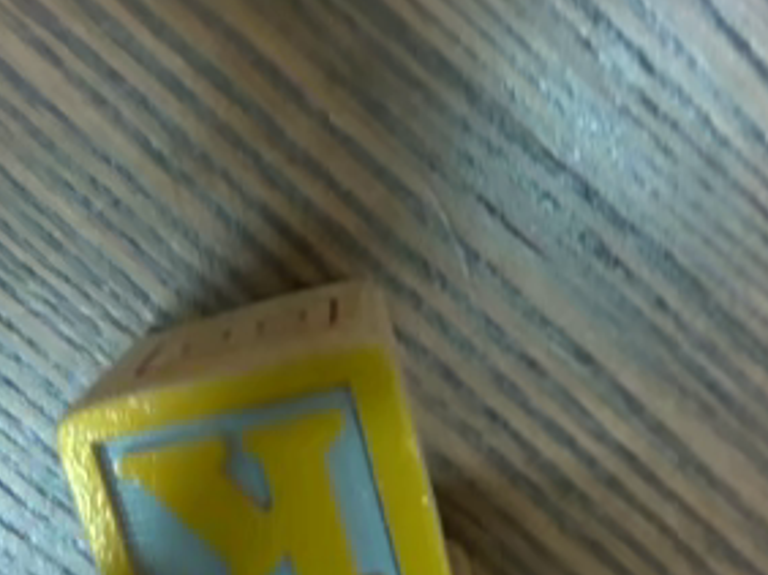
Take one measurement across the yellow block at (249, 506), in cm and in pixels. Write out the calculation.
Actual span: about 3.0 cm
Edges: (90, 547), (420, 463)
Span in pixels = sqrt((420 - 90)^2 + (547 - 463)^2) = 341 px
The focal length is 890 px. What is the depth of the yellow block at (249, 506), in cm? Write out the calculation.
Distance = focal length * actual span / span in pixels = 890 * 3.0 / 341 = 7.8 cm
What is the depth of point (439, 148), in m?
0.097
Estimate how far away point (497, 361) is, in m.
0.102
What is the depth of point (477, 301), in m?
0.101
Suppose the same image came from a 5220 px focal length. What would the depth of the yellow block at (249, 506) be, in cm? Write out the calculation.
Distance = focal length * actual span / span in pixels = 5220 * 3.0 / 341 = 45.9 cm
